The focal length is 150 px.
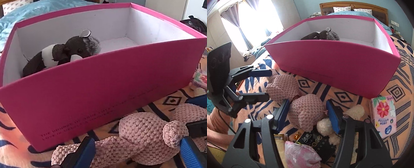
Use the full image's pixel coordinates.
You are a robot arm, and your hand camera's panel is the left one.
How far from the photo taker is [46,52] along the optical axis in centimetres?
25.9

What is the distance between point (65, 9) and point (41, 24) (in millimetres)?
60

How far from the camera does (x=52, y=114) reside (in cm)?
14.0

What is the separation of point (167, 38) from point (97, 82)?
208 millimetres

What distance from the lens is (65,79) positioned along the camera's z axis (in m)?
0.125

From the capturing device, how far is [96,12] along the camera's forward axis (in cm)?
32.7

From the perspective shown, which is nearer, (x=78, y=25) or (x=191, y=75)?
(x=191, y=75)

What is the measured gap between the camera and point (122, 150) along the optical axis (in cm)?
11.9

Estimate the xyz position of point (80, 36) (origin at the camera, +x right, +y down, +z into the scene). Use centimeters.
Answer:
(-4.6, -9.0, 27.0)

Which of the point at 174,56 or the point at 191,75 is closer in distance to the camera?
the point at 174,56

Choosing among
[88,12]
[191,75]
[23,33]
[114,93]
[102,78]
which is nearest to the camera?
[102,78]

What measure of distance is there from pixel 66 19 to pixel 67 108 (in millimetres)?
239

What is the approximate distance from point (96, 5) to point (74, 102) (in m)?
0.266

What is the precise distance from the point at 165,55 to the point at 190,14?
5.998 feet

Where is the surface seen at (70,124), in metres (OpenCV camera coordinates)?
(-0.039, 0.044, 0.161)

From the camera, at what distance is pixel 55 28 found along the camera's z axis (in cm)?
30.8

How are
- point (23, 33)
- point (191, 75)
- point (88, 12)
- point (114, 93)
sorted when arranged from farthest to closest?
1. point (88, 12)
2. point (23, 33)
3. point (191, 75)
4. point (114, 93)

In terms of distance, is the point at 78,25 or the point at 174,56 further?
the point at 78,25

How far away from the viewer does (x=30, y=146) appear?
0.554 ft

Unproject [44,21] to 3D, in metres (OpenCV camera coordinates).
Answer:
(-0.134, -0.136, 0.288)

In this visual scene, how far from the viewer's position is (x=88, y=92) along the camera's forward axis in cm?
14.6

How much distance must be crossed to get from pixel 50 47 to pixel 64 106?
166mm

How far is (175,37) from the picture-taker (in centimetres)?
25.2
